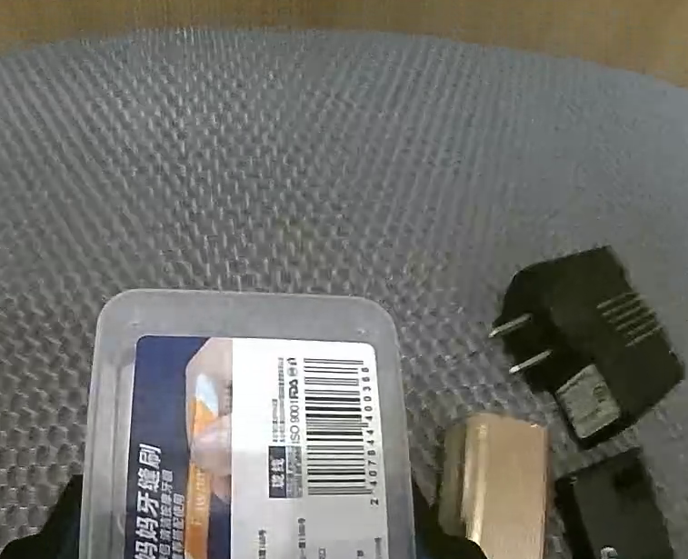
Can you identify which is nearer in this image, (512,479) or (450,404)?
(512,479)

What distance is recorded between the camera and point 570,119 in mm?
288

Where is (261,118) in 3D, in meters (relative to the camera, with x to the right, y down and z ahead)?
(-0.034, -0.070, 0.233)

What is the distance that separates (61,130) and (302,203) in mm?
109

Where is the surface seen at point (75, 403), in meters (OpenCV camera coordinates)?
(-0.082, 0.038, 0.154)

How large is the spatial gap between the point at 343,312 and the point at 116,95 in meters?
0.172

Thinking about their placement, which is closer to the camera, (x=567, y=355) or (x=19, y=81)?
(x=567, y=355)

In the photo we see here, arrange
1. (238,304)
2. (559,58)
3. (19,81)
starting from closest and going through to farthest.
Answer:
(238,304) → (19,81) → (559,58)

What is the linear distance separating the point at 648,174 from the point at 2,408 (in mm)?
330

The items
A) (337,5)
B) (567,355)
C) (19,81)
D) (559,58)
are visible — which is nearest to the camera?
(567,355)

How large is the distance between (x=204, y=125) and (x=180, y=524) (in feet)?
0.587

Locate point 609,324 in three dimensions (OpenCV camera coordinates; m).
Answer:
(0.095, 0.014, 0.182)

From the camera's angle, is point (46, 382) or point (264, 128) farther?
point (264, 128)

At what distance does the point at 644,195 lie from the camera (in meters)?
0.270

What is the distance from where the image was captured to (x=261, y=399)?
10.5cm

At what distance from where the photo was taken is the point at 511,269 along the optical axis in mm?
218

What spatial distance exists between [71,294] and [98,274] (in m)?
0.012

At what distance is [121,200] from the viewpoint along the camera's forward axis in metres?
0.196

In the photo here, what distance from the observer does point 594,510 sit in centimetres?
15.9

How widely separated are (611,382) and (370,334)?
10.0cm

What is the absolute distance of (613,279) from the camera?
0.640ft

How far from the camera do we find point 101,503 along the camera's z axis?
8.5cm

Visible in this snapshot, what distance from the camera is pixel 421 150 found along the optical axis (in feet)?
0.799
